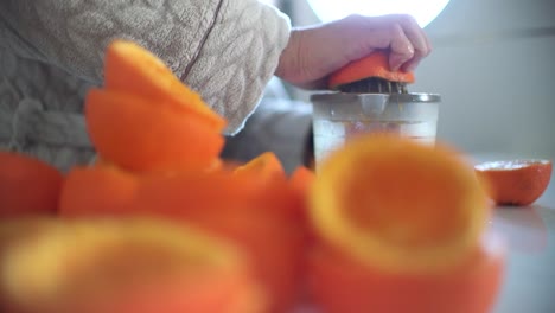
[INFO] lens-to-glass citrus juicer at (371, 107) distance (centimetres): 71.4
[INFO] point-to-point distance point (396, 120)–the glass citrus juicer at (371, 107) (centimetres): 3.2
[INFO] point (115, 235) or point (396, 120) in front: point (115, 235)
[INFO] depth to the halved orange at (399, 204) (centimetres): 38.2
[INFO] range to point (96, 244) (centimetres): 36.2
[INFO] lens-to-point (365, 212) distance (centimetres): 37.8
